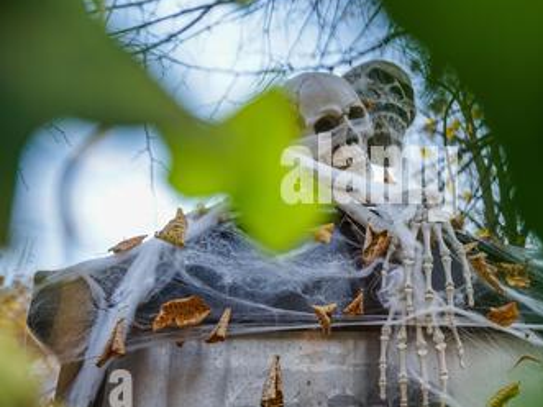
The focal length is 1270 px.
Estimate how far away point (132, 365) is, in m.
0.984
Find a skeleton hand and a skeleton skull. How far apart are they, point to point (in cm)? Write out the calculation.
Skeleton hand: pixel (419, 296), depth ≈ 100.2 cm
Skeleton skull: pixel (332, 118), depth ≈ 106.3 cm
Difference across the image ≈ 16.0 cm
Depth difference = 106.3 - 100.2 = 6.1 cm
Straight-line distance = sqrt(difference across the image^2 + depth difference^2) = sqrt(16.0^2 + 6.1^2) = 17.1 cm
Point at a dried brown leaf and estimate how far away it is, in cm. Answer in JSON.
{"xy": [273, 389], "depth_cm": 97.0}
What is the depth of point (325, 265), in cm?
100.6
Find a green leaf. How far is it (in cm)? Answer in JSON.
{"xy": [246, 168], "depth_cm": 47.1}
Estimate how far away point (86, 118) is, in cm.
44.6
